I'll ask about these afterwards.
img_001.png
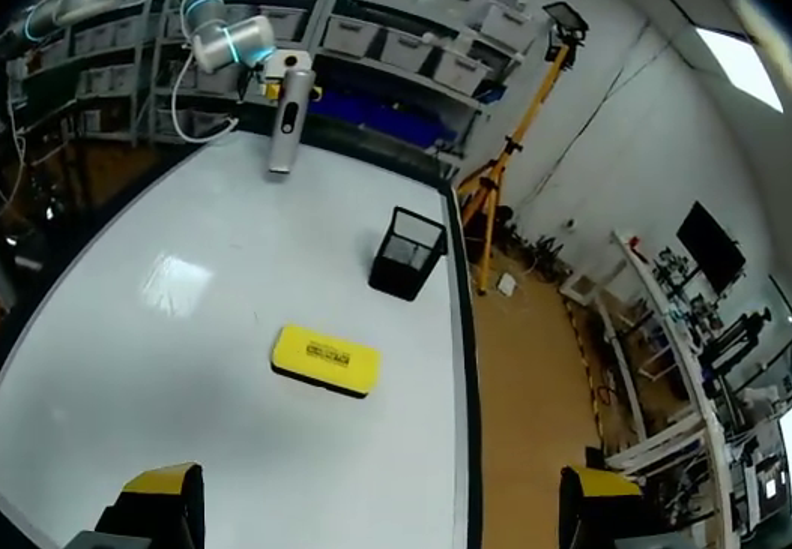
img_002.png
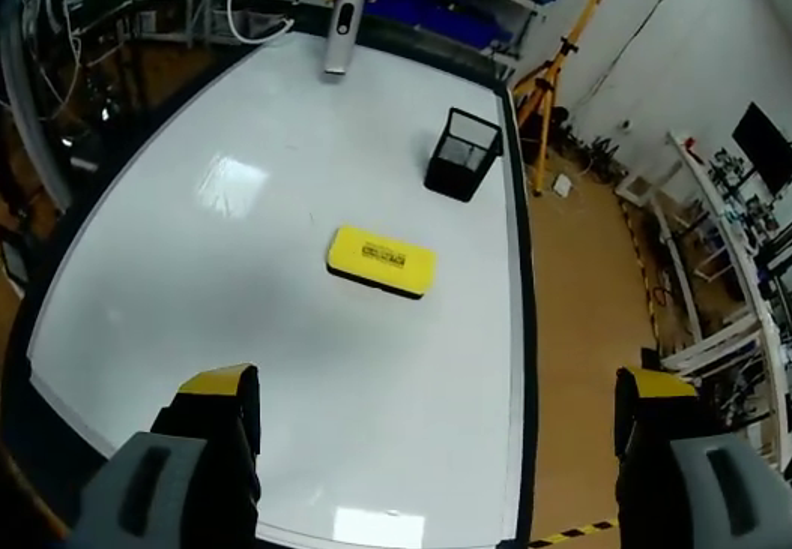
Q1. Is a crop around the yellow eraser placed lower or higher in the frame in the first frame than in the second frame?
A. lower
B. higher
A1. A

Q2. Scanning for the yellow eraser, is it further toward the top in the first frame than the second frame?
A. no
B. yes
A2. A

